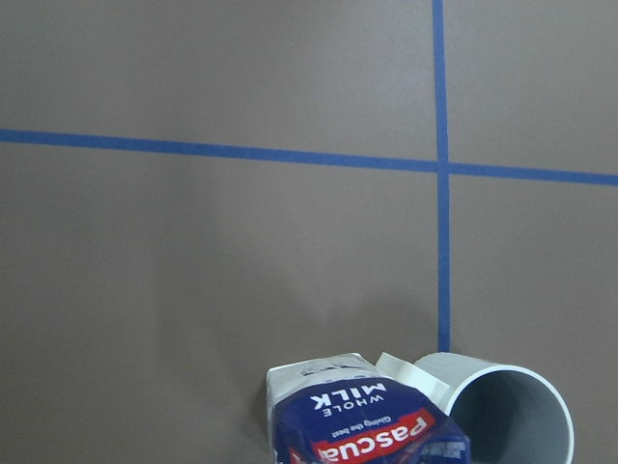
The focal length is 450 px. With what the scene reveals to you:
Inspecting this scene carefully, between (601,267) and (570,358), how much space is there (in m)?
0.088

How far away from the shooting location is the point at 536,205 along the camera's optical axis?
40.2 centimetres

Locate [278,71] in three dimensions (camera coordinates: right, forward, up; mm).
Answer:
(-26, 386, 140)

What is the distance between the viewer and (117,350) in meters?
0.335

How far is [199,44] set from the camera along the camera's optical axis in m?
0.379

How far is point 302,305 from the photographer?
1.175 ft

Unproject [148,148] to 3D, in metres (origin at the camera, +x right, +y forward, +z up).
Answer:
(-0.129, 0.359, 0.069)

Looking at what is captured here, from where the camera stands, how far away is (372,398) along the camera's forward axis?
0.216 meters

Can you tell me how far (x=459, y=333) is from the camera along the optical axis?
375mm

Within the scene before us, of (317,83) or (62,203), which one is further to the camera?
(317,83)

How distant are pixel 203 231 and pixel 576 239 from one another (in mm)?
328

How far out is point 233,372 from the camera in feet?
1.127

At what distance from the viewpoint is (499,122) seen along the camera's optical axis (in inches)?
16.19

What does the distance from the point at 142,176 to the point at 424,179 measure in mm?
234

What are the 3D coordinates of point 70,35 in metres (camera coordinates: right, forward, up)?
(-0.195, 0.366, 0.163)

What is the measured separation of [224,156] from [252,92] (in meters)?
0.061

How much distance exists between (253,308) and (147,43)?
0.237 meters

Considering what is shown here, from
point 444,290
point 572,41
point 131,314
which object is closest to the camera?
point 131,314

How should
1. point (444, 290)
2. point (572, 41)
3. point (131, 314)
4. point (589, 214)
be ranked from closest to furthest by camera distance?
point (131, 314) → point (444, 290) → point (589, 214) → point (572, 41)

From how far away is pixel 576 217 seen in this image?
0.406 metres

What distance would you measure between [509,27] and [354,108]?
18.2cm

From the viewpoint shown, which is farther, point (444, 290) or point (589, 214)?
point (589, 214)
